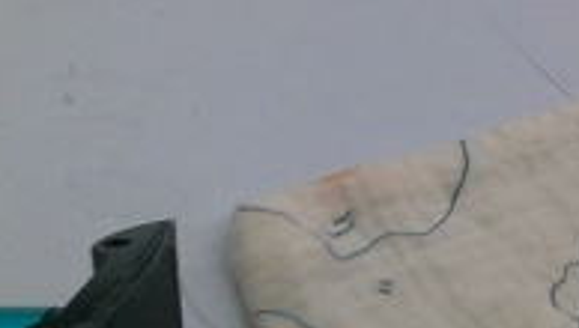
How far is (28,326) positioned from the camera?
0.07 meters

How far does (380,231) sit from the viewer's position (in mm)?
163

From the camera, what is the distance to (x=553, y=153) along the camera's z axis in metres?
0.20

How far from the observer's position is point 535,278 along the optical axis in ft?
0.52

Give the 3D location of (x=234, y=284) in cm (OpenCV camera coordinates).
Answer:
(-1.2, 2.7, 14.5)

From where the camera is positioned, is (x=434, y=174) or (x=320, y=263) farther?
(x=434, y=174)

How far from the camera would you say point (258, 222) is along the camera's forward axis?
0.16 metres

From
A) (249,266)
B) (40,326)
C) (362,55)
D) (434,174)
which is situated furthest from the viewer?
(362,55)

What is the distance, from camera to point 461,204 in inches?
6.84

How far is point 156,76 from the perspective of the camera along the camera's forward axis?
189 mm

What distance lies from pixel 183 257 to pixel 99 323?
7.8 cm

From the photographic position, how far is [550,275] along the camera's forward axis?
16.1cm

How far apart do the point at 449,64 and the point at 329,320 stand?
0.361ft

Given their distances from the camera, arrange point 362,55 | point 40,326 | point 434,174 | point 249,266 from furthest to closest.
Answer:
point 362,55 → point 434,174 → point 249,266 → point 40,326

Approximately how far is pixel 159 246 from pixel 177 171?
0.07m

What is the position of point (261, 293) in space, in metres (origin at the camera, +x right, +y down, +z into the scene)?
(-0.006, 0.029, 0.144)

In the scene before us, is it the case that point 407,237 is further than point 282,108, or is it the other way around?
point 282,108

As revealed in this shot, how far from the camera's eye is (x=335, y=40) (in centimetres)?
21.5

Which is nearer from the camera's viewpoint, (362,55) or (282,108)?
(282,108)

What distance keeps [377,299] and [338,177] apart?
0.126 ft

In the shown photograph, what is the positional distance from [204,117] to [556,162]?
105 millimetres

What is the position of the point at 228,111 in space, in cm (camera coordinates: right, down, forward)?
(-1.7, -1.4, 18.4)
